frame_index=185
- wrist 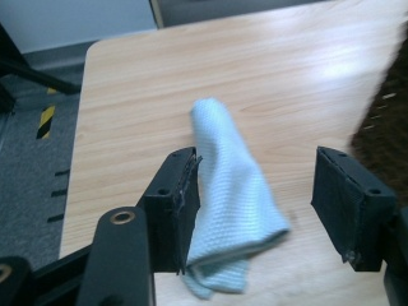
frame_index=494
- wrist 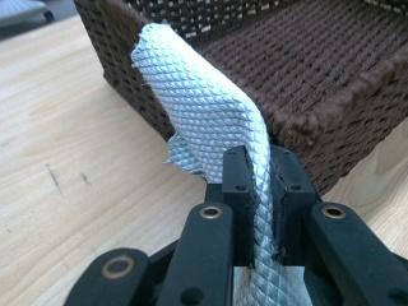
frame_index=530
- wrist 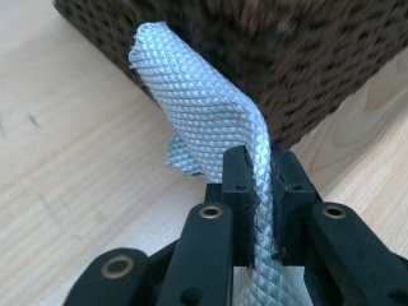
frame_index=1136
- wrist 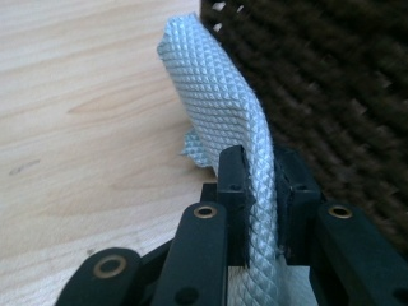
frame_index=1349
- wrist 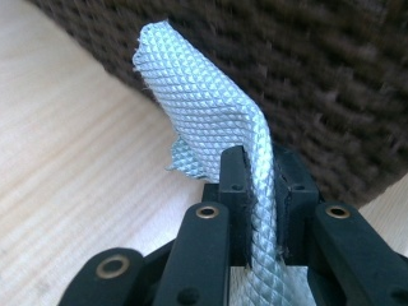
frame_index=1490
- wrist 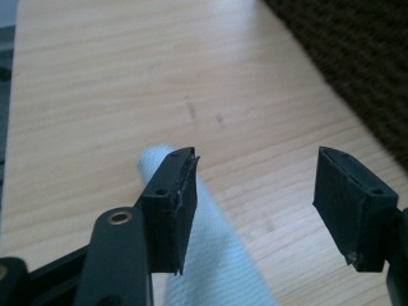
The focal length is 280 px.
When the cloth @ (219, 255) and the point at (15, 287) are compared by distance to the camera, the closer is the point at (15, 287).
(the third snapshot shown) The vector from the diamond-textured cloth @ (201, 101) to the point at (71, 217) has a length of 12 centimeters.
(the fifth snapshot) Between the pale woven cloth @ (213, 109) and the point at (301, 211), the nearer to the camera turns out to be the point at (301, 211).
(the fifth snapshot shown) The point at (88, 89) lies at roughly 21 centimeters from the camera.
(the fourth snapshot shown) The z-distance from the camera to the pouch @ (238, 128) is 10 centimeters.
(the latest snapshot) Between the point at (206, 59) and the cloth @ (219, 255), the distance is 20 centimeters.
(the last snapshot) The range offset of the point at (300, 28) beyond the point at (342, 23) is 6 centimeters.
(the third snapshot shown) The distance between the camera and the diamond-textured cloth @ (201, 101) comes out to 11 centimeters.
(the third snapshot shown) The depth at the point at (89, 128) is 21 centimeters.
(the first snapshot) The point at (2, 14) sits 127 centimeters from the camera.
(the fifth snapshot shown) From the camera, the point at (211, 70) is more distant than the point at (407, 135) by 2 centimeters.
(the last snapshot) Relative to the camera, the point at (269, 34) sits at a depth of 31 centimeters.
